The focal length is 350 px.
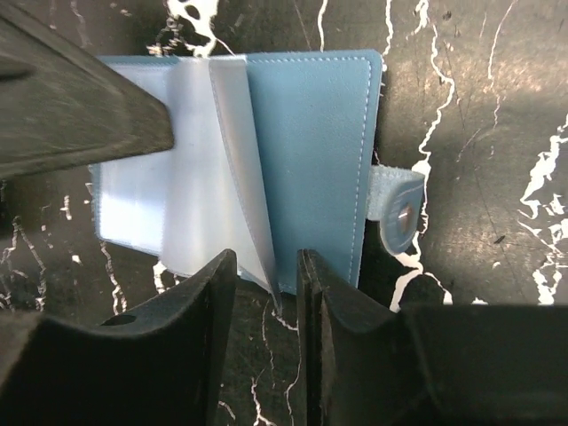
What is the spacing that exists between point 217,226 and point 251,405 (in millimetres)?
110

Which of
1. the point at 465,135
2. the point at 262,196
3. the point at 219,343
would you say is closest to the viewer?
the point at 219,343

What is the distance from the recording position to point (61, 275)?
24.0 cm

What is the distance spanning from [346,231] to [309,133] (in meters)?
0.04

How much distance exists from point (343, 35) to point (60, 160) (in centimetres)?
11.2

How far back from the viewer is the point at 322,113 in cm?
13.5

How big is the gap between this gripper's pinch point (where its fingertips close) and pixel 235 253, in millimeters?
19

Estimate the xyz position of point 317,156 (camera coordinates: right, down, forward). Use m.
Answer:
(0.013, -0.024, 0.139)

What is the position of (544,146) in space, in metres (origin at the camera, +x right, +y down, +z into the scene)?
(0.091, -0.024, 0.121)

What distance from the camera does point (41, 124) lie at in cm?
8.3

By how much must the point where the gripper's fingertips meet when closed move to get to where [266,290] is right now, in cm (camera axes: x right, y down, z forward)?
(-0.1, 2.1, 2.9)

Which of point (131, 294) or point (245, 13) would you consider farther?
point (131, 294)

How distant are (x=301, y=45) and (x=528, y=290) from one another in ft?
0.44

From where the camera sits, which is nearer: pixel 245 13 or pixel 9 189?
pixel 245 13

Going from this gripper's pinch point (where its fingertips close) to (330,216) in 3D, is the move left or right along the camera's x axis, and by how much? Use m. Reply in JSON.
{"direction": "right", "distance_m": 0.027}

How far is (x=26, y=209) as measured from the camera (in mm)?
241

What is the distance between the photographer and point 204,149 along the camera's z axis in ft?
0.51

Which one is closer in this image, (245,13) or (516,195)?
(516,195)

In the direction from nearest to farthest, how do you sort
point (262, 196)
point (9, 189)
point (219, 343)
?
point (219, 343) → point (262, 196) → point (9, 189)

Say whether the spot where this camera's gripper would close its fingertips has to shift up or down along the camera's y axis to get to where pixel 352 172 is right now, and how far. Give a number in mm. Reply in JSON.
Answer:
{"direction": "up", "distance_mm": 34}

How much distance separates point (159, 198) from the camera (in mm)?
175

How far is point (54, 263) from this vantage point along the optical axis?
241mm

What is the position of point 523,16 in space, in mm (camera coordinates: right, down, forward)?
(80, -67, 116)

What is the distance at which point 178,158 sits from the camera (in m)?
0.16

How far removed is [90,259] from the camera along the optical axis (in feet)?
0.74

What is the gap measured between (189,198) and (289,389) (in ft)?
0.37

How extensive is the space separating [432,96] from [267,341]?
0.14 meters
